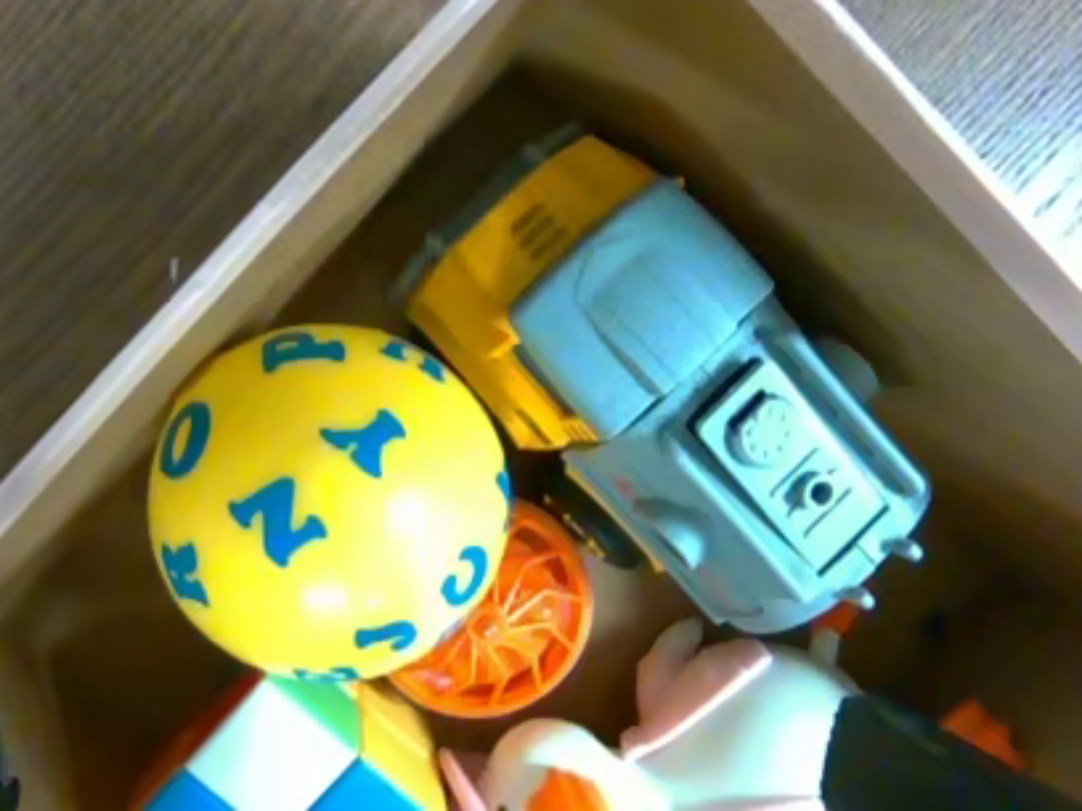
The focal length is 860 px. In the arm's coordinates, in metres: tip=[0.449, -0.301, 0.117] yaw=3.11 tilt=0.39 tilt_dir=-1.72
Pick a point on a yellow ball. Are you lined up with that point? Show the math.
Yellow ball: at (327, 483)
Where the gripper would land: (406, 629)
Offset right in the picture ≈ -0.013 m
Offset up in the picture ≈ 0.025 m
Picture right, in the arm's axes = (cos(yaw), sin(yaw)) = (cos(3.11), sin(3.11)) = (-1.000, 0.032)
Picture up, in the arm's axes = (-sin(yaw), cos(yaw)) = (-0.032, -1.000)
Move = offset right × picture right + offset up × picture up = -0.013 × (-1.000, 0.032) + 0.025 × (-0.032, -1.000) = (0.012, -0.025) m
Target = tip + move = (0.449, -0.301) + (0.012, -0.025) = (0.461, -0.326) m
Distance to move = √(0.012² + (-0.025)²) = 0.028 m
Lined up (within 0.02 m)? 0.028 ≥ 0.02, so no
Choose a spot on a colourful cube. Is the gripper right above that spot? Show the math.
Colourful cube: at (308, 756)
Where the gripper would land: (406, 629)
Offset right in the picture ≈ -0.018 m
Offset up in the picture ≈ -0.033 m
Picture right, in the arm's axes = (cos(yaw), sin(yaw)) = (cos(3.11), sin(3.11)) = (-1.000, 0.032)
Picture up, in the arm's axes = (-sin(yaw), cos(yaw)) = (-0.032, -1.000)
Move = offset right × picture right + offset up × picture up = -0.018 × (-1.000, 0.032) + (-0.033) × (-0.032, -1.000) = (0.019, 0.032) m
Target = tip + move = (0.449, -0.301) + (0.019, 0.032) = (0.468, -0.269) m
Distance to move = √(0.019² + 0.032²) = 0.037 m
Lined up (within 0.02 m)? 0.037 ≥ 0.02, so no
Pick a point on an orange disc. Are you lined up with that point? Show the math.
Orange disc: at (505, 661)
Where the gripper would land: (406, 629)
Offset right in the picture ≈ 0.024 m
Offset up in the picture ≈ -0.022 m
Picture right, in the arm's axes = (cos(yaw), sin(yaw)) = (cos(3.11), sin(3.11)) = (-1.000, 0.032)
Picture up, in the arm's axes = (-sin(yaw), cos(yaw)) = (-0.032, -1.000)
Move = offset right × picture right + offset up × picture up = 0.024 × (-1.000, 0.032) + (-0.022) × (-0.032, -1.000) = (-0.023, 0.023) m
Target = tip + move = (0.449, -0.301) + (-0.023, 0.023) = (0.426, -0.278) m
Distance to move = √((-0.023)² + 0.023²) = 0.033 m
Lined up (within 0.02 m)? 0.033 ≥ 0.02, so no
